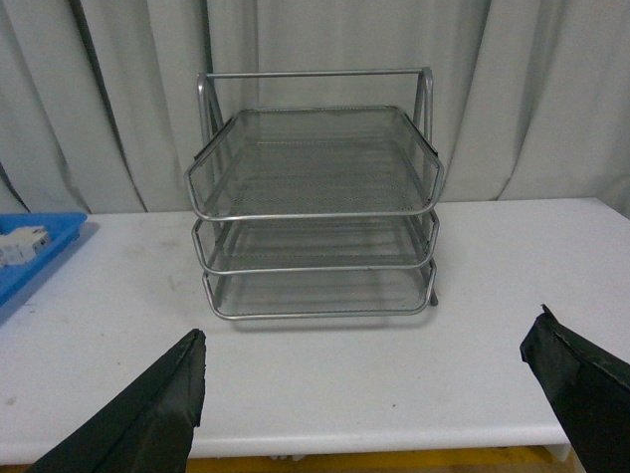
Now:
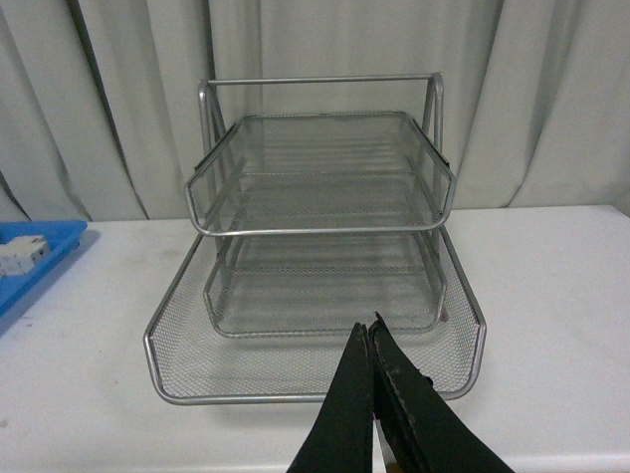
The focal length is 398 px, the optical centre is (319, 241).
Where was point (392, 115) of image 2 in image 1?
[385, 109]
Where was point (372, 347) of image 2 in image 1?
on the gripper
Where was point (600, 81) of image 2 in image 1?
[583, 76]
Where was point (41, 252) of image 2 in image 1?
[42, 242]
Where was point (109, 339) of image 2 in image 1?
[111, 323]
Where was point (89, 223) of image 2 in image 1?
[88, 215]
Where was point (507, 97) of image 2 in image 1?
[495, 92]
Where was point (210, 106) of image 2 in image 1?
[208, 99]
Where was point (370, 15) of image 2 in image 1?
[363, 12]
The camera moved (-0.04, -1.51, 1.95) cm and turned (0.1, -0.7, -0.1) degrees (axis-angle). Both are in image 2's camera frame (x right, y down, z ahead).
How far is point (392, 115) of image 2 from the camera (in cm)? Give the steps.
Match in image 1: (385, 109)
Lens distortion: small
Corrected for the turn = (385, 109) rotated by (-0.1, 0.7, 0.1) degrees = (390, 110)
Disparity in y = 110 - 115 = -5 px, too small to triangulate
Depth by eye ~ 63.9 cm
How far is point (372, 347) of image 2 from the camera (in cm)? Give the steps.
Match in image 1: it moves with the camera, so can't triangulate
Depth by eye ~ 8.6 cm
